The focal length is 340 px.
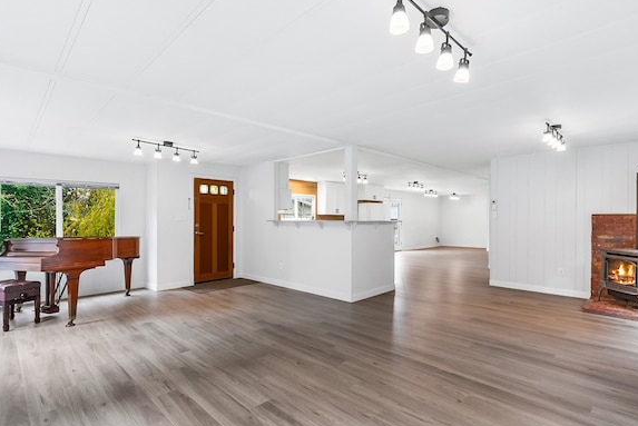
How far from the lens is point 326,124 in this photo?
394cm

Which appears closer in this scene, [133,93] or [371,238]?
[133,93]

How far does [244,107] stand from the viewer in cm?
335

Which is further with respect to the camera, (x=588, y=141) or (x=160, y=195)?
(x=160, y=195)

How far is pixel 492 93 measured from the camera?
2.90 m

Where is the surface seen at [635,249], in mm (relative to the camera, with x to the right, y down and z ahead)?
(4229, 494, 4318)

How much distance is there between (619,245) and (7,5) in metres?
6.80

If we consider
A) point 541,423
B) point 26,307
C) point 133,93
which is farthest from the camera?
point 26,307

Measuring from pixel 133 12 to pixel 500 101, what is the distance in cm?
296

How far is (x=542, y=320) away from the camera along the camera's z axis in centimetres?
391

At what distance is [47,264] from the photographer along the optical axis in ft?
12.5

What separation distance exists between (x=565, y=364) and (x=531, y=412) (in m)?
0.97

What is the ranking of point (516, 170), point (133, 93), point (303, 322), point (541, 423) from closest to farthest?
1. point (541, 423)
2. point (133, 93)
3. point (303, 322)
4. point (516, 170)

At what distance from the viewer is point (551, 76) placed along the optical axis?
252cm

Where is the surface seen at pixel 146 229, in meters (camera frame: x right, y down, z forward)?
(-3.21, 0.32, 6.37)

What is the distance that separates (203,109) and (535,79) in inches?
117

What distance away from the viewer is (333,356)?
9.77ft

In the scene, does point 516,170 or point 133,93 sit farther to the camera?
point 516,170

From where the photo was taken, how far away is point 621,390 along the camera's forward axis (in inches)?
89.4

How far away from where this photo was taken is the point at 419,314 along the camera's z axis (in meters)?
4.27

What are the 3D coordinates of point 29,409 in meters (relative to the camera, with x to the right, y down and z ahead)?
(-1.89, 1.29, 2.23)

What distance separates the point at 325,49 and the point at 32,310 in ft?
17.2

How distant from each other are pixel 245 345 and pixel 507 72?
3.27 metres
